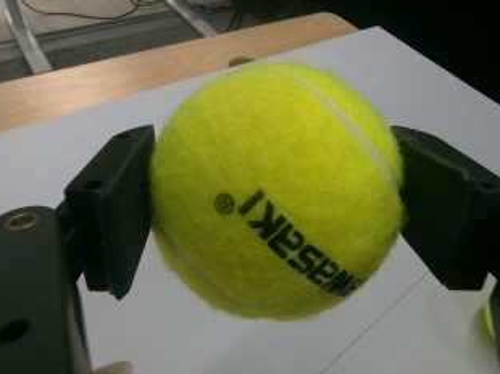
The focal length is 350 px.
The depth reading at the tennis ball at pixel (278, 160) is 8.0 cm.
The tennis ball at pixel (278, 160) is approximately 6.5 cm in width.
